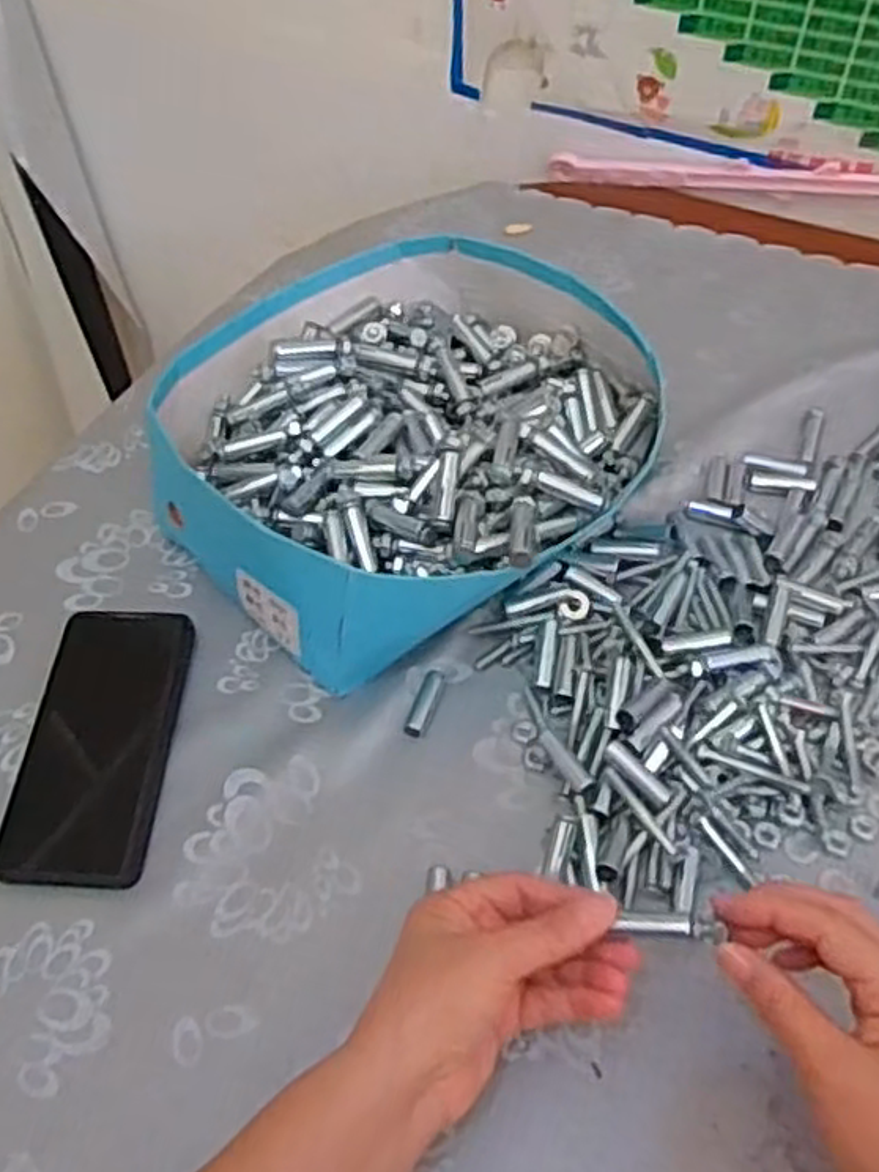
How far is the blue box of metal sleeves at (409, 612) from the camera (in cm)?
63.3
